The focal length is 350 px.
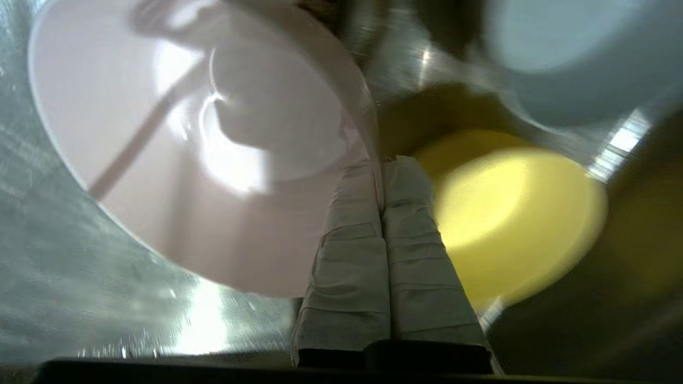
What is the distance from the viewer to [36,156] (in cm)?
17.3

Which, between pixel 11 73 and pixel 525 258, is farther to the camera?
pixel 525 258

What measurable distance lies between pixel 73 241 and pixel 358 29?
20.2 centimetres

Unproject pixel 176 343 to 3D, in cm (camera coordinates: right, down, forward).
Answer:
(-12.6, 11.6, 26.5)

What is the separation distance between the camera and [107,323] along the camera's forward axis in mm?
243

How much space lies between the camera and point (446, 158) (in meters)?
0.19

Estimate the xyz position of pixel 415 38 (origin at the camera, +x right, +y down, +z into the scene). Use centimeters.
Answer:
(3.7, -7.7, 17.4)

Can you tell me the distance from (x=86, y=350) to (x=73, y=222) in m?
0.12

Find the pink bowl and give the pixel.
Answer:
[199,143]

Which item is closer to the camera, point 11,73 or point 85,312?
point 11,73

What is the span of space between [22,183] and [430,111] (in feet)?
0.72

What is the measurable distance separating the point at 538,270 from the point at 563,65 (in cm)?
12.1

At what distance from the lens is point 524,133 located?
0.21 metres

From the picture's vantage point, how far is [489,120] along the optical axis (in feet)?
0.68

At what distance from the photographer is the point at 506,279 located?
22.7 cm

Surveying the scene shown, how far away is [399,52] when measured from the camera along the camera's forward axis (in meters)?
0.18

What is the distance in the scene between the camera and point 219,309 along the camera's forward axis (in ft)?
0.84
